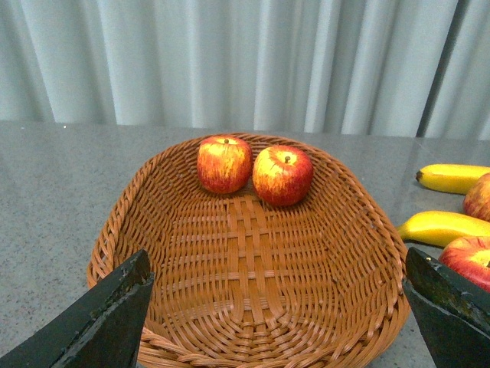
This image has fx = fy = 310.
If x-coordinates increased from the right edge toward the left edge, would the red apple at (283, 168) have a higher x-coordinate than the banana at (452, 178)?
yes
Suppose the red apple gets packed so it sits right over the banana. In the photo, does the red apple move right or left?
right
